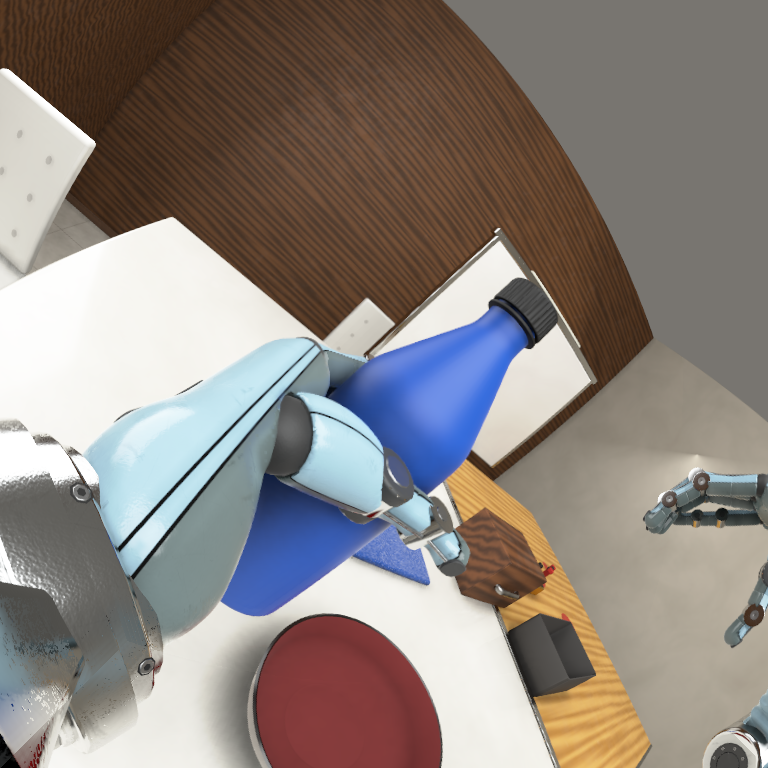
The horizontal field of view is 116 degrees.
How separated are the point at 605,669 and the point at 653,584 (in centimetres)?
138.0

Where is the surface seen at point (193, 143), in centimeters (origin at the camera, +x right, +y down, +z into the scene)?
(-110.0, -138.8, 169.8)

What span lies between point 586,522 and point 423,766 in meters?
2.868

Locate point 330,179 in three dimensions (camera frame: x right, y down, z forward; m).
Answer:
(-0.310, -1.186, 1.975)

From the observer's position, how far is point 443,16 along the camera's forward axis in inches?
59.15

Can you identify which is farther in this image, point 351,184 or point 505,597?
point 351,184

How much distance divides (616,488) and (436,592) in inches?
102.74

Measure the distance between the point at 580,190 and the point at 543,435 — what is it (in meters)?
2.165

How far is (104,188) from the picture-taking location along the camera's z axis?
66.21 inches

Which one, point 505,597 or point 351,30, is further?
point 351,30

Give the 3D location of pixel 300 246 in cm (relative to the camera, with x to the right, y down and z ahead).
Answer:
(-50.2, -82.7, 215.0)

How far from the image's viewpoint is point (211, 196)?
1.887m

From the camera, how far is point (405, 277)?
2364mm

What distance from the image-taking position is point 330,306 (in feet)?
7.804

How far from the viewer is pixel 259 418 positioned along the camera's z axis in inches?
3.59

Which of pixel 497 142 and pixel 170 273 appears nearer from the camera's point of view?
pixel 170 273

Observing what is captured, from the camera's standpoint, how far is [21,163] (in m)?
0.467

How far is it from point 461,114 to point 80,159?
2.091 meters

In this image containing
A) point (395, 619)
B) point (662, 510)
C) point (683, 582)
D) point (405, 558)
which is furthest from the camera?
point (683, 582)

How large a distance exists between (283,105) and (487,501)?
2.259 meters

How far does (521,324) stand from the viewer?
0.166 meters

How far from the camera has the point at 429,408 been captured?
151 mm

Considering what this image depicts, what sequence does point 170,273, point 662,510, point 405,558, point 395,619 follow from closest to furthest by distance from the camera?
point 662,510, point 395,619, point 405,558, point 170,273
